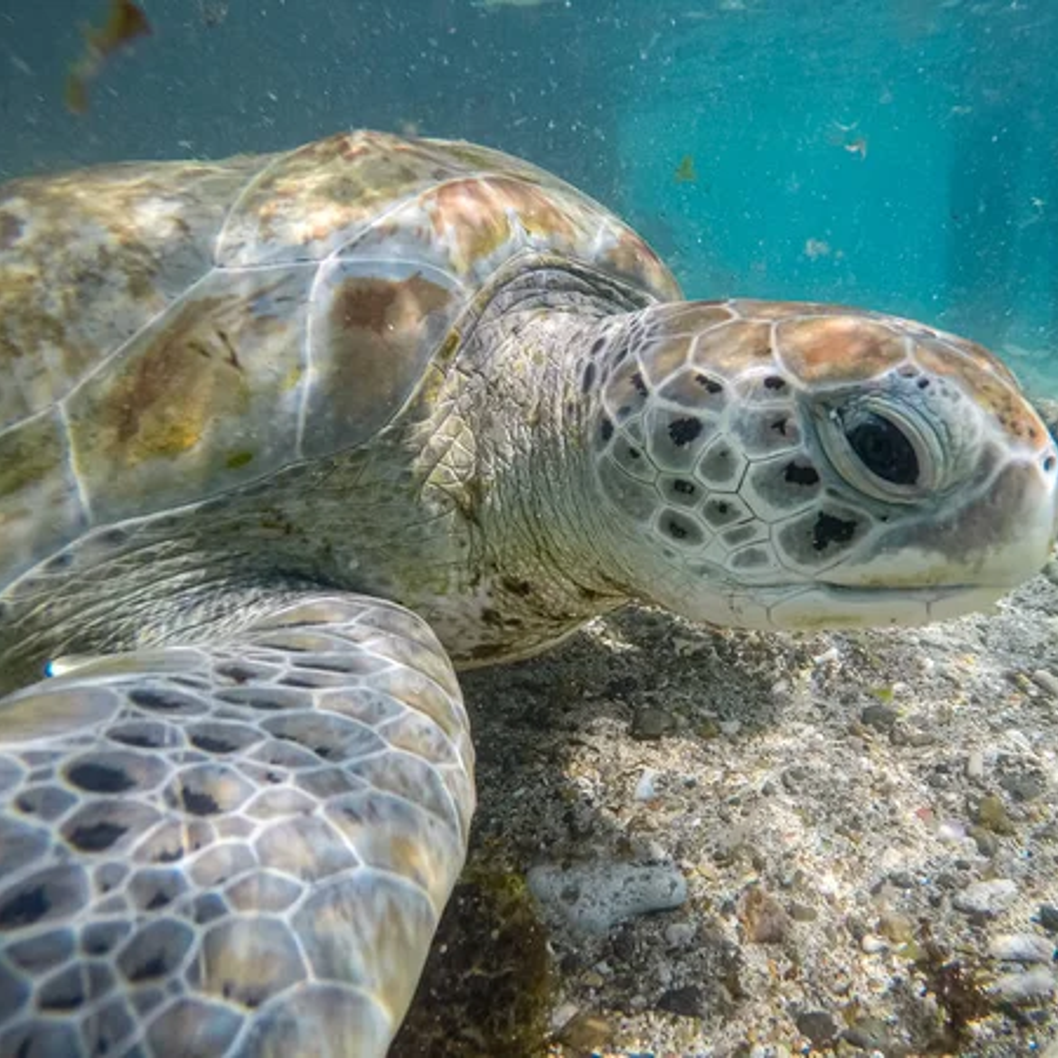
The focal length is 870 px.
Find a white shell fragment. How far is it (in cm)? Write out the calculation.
Position in the image: (607, 892)
Opposite edges: (532, 894), (687, 889)
Size in the image = √((687 − 532)² + (894 − 889)²) = 155 px
Physical size ≈ 5.0 cm
Depth = focal length × physical size ÷ size in the image = 870 × 5.0 ÷ 155 = 28.1 cm
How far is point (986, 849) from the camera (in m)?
0.318
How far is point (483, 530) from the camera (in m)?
0.346
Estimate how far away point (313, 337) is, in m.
0.325
